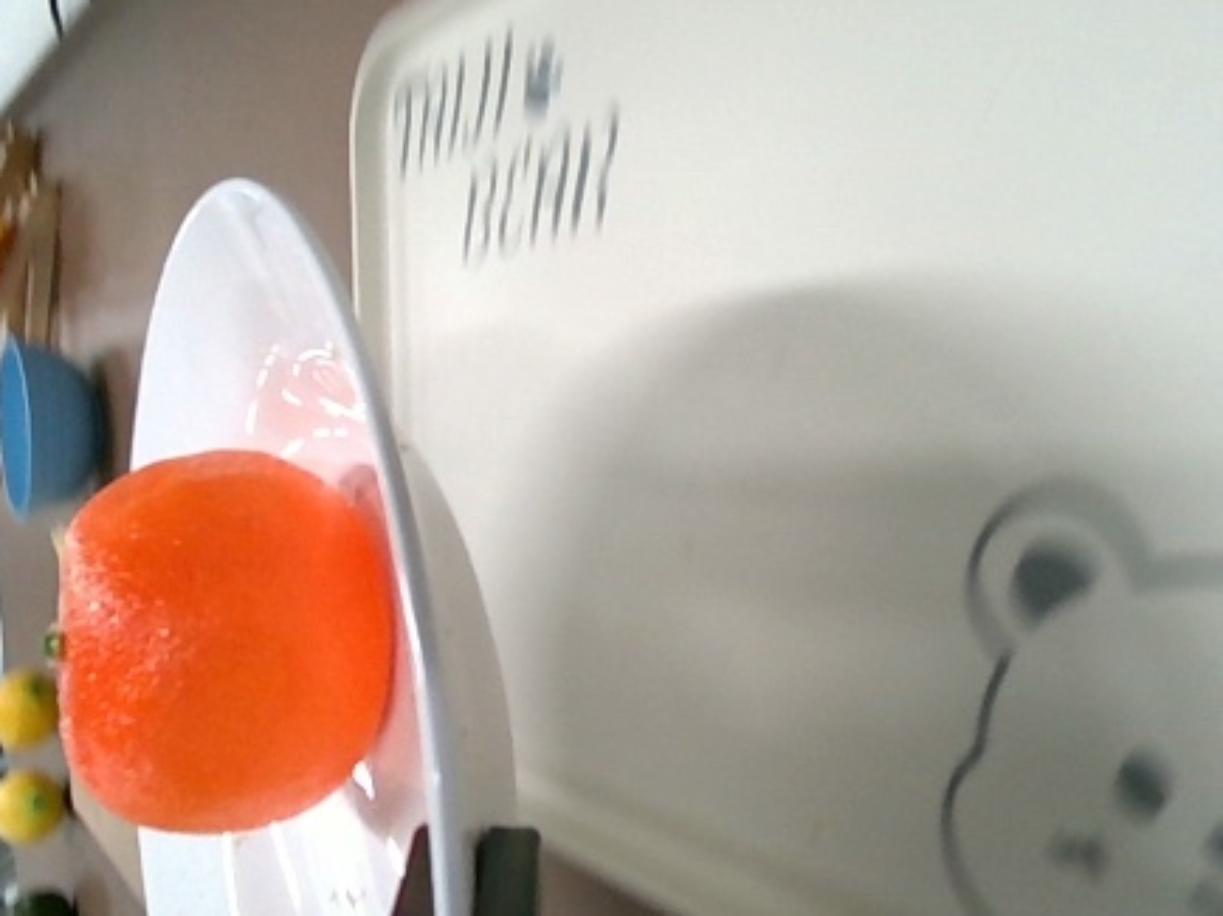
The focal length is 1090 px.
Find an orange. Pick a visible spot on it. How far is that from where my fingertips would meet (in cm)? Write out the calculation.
Where the fingertips would meet: pixel (481, 894), depth: about 16.4 cm
Orange: pixel (224, 579), depth: about 19.5 cm
Forward = object depth - fingertip depth = 19.5 - 16.4 = 3.1 cm
Right of the fingertips: about -4.8 cm
Down from the fingertips: about -4.5 cm
Total distance = sqrt(forward^2 + right^2 + down^2) = sqrt(3.1^2 + (-4.8)^2 + (-4.5)^2) = 7.3 cm
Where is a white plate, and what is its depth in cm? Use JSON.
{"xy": [255, 367], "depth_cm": 24.6}
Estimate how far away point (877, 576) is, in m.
0.23
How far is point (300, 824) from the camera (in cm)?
24.4
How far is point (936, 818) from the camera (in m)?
0.23
